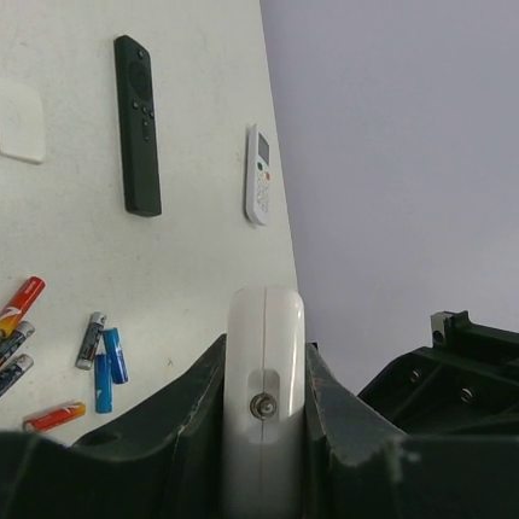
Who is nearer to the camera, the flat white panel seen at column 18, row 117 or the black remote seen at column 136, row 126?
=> the flat white panel
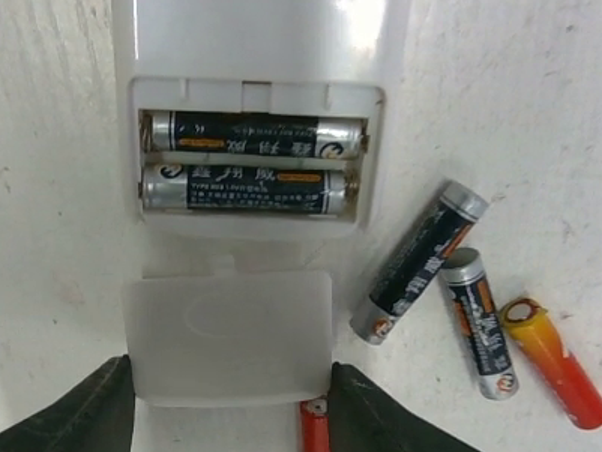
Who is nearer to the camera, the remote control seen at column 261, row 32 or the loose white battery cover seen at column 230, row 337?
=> the remote control
